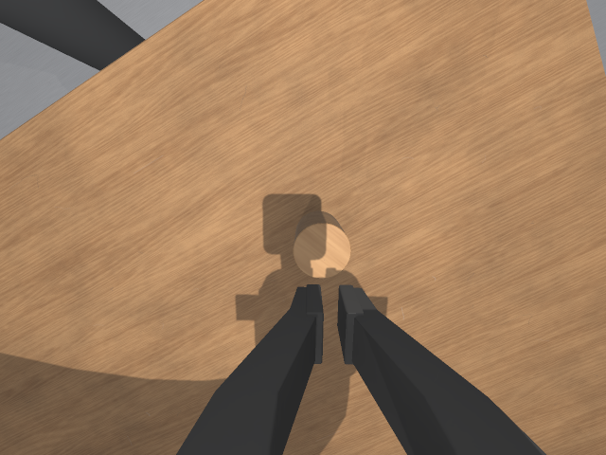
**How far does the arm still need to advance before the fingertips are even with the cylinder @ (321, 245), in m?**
Close to 0.062 m.

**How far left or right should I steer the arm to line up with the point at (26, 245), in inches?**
Around 10.4 in left.

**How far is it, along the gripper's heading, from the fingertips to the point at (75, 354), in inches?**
4.4 in more.

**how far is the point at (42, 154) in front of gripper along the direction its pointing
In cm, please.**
The point at (42, 154) is 10.9 cm ahead.

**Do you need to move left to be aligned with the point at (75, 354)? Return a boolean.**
True

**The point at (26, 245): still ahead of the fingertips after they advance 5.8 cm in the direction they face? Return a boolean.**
True

